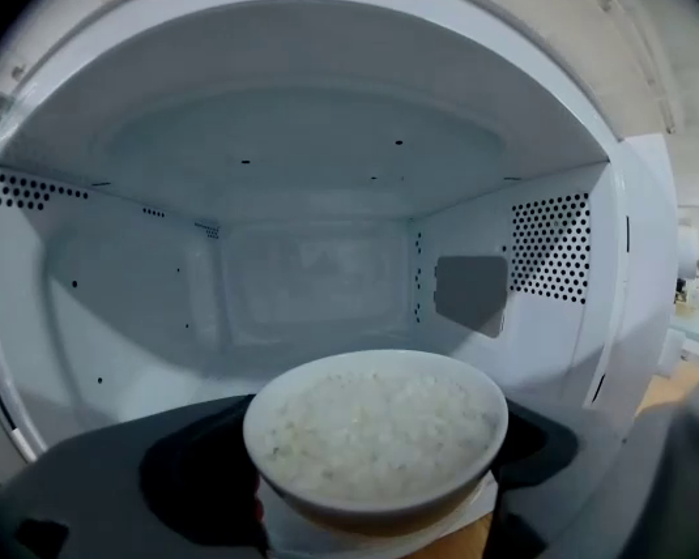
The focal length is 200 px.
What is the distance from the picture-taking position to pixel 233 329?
26.3 cm

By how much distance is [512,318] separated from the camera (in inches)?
4.61

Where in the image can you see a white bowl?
[376,483]

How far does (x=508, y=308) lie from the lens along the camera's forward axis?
0.12 m

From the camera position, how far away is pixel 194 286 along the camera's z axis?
21.3cm

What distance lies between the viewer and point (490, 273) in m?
0.14

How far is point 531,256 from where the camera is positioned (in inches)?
4.04

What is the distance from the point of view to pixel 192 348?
0.634 ft

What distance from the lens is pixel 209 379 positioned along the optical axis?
184mm
